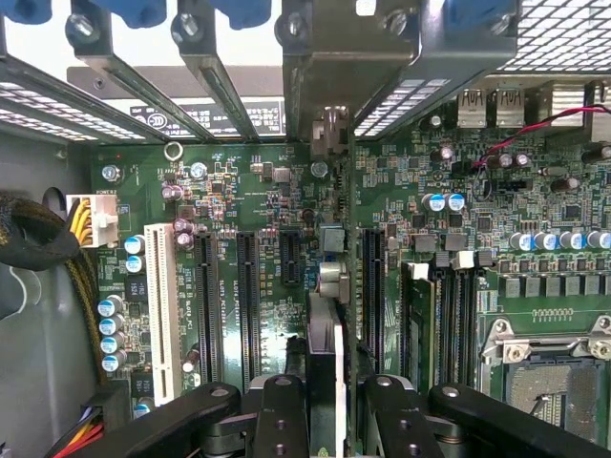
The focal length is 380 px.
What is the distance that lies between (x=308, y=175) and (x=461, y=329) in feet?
0.36

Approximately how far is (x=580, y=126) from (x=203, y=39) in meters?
0.17

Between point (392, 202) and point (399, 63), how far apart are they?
109mm

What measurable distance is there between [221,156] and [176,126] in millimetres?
34

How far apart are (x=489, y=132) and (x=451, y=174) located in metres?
0.03

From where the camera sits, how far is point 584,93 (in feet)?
0.52

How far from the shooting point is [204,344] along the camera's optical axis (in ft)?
0.61

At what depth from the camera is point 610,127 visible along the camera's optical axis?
0.518ft

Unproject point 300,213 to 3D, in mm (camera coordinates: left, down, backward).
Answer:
(2, -10, -184)

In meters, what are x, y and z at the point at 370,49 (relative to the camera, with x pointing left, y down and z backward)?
(-0.014, -0.038, -0.077)

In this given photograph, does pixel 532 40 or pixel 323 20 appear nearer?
pixel 323 20

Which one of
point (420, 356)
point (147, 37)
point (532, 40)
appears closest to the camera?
point (147, 37)

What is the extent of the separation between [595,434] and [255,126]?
23.5 cm

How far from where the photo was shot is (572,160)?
0.613ft

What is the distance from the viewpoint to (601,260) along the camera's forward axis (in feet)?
0.63

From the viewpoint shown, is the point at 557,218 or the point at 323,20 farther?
the point at 557,218

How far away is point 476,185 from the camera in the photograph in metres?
0.19

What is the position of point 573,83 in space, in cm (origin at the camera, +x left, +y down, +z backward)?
(-11.2, -6.3, -15.5)

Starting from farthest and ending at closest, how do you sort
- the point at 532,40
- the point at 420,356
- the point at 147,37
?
the point at 420,356
the point at 532,40
the point at 147,37

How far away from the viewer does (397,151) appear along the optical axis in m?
0.18

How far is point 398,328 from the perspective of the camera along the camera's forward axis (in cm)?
19.0

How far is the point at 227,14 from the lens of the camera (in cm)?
6.7

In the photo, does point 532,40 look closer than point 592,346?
Yes
